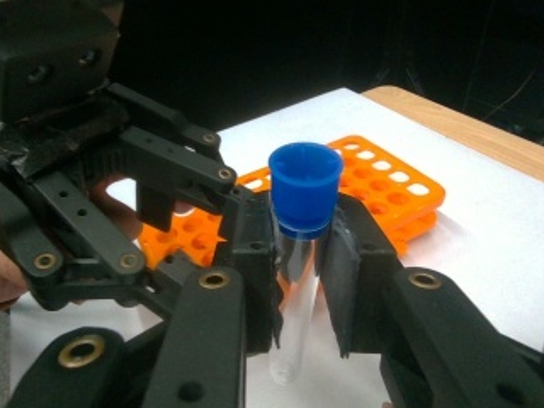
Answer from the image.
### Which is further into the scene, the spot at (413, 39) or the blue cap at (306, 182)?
spot at (413, 39)

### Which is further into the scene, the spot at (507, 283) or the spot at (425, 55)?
spot at (425, 55)

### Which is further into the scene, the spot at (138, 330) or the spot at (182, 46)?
spot at (182, 46)

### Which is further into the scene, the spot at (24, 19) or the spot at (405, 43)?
spot at (405, 43)

